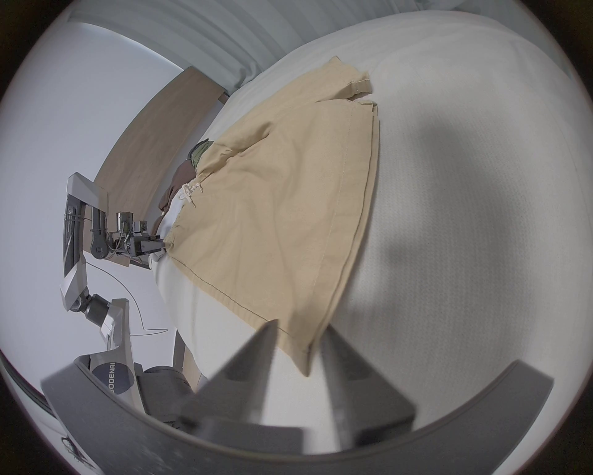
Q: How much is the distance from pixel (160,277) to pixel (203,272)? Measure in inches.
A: 15.1 in.
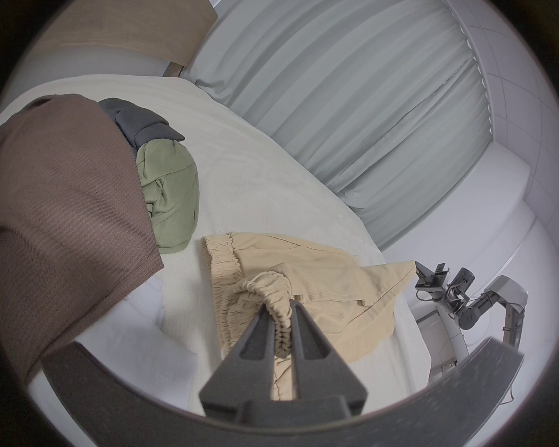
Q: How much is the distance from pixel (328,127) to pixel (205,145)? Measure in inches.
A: 38.9 in.
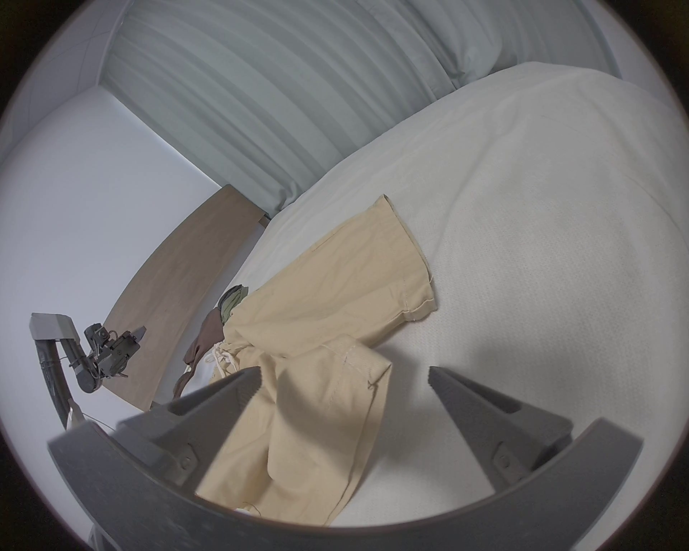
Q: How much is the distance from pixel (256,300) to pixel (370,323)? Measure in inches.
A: 11.6 in.
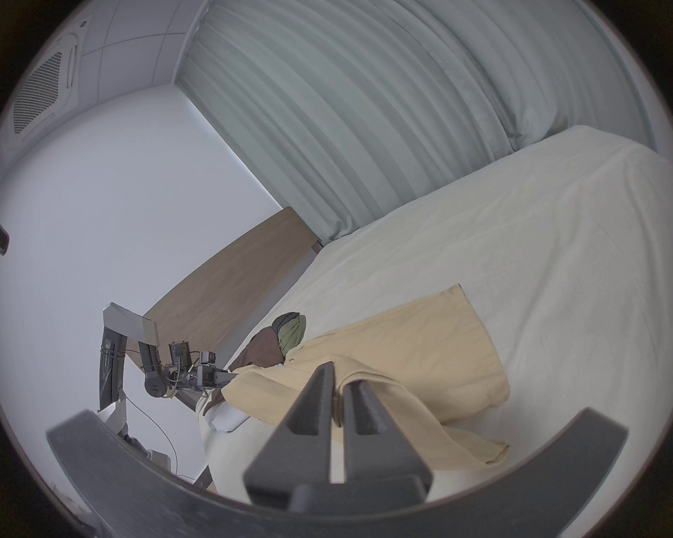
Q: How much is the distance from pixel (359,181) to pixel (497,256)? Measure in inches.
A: 40.0 in.
